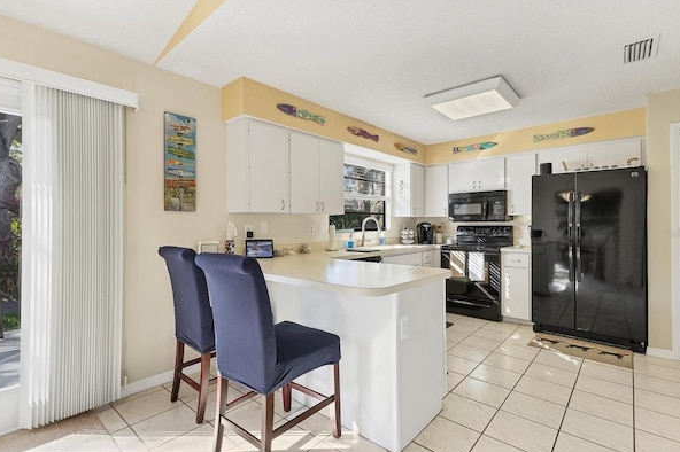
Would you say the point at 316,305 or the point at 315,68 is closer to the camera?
the point at 316,305

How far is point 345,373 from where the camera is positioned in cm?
209

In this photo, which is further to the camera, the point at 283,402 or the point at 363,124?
the point at 363,124

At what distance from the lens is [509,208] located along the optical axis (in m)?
4.59

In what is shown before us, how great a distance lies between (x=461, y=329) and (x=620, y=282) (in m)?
1.64

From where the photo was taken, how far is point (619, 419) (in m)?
2.15

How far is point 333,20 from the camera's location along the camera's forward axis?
2.12m

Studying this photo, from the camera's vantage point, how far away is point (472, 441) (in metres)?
1.93

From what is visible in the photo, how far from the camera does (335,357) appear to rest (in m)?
1.87

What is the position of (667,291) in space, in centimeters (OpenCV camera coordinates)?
(310, 63, 319)

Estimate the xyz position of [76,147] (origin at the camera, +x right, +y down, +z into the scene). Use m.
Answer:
(-1.75, -0.52, 2.24)

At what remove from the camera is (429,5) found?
1.98m

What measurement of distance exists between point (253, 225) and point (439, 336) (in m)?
2.02

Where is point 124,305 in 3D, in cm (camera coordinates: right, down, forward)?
(-161, 60, 251)

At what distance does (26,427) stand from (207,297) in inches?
53.9

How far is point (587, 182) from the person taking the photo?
3532 millimetres

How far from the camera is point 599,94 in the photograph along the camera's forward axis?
3319 mm

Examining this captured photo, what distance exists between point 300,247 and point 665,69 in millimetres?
3601

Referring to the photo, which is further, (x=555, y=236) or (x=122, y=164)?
(x=555, y=236)

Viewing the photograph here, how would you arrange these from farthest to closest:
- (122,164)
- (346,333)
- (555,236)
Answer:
(555,236) > (122,164) > (346,333)

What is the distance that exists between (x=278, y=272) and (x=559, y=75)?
2.84 meters

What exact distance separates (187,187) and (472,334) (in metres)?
3.36

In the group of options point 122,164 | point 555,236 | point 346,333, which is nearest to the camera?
point 346,333
